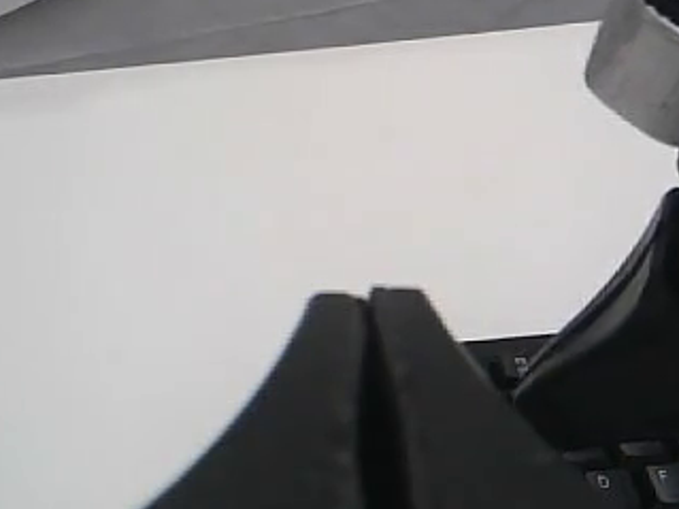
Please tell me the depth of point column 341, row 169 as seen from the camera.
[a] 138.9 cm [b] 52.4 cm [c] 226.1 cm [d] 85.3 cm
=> [b] 52.4 cm
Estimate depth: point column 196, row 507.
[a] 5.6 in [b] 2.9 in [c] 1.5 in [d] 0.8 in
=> [b] 2.9 in
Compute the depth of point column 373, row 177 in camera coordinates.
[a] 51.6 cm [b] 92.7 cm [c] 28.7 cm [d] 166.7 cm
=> [a] 51.6 cm
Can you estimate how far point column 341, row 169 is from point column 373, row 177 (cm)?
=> 1.8 cm
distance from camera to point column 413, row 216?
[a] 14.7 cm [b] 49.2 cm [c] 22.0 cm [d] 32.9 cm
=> [b] 49.2 cm
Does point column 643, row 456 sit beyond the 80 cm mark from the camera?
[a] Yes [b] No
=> [b] No
